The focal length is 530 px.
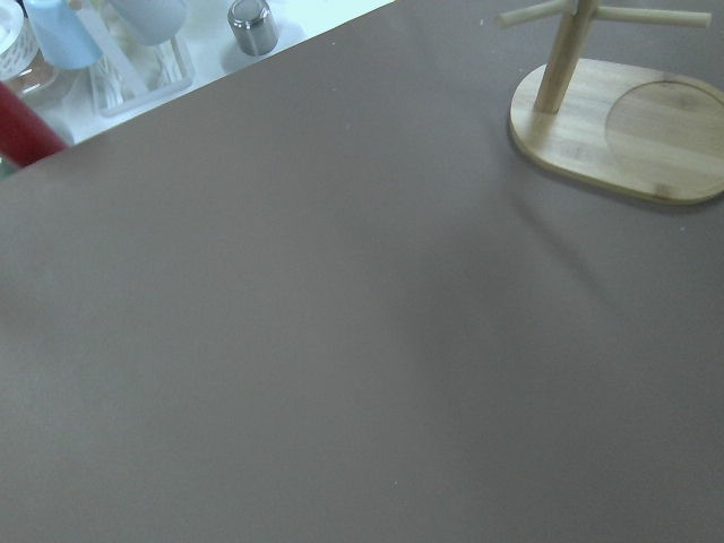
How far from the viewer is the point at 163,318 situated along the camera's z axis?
487 millimetres

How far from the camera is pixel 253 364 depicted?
46.2 cm

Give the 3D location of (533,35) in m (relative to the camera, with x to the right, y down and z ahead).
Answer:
(0.180, -0.253, 0.556)

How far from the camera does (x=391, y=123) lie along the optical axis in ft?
1.758

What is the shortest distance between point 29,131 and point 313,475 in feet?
1.611

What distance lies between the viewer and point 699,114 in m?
0.492

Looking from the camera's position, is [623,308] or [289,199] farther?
[289,199]

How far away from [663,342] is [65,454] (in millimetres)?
513

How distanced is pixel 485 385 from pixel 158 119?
0.434 m

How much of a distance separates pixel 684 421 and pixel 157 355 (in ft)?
1.453

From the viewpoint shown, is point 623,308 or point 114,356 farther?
point 114,356

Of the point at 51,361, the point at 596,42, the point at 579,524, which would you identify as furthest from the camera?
the point at 596,42

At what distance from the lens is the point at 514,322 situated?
0.451 m

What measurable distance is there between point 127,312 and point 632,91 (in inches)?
20.78

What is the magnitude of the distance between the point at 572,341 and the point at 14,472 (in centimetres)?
48.9

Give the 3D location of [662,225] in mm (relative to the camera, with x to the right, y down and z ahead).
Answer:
(267, -44, 468)

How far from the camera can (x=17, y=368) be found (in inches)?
19.03

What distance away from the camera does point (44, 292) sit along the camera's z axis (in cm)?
50.9

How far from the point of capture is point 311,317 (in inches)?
18.59

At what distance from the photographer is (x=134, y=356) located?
47.6cm

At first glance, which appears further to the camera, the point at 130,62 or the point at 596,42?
the point at 130,62

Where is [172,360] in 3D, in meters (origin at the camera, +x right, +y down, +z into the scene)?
(-0.170, 0.077, 0.471)

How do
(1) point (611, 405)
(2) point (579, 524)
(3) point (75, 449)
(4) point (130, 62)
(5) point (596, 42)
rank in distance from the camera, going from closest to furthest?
(2) point (579, 524) → (1) point (611, 405) → (3) point (75, 449) → (5) point (596, 42) → (4) point (130, 62)
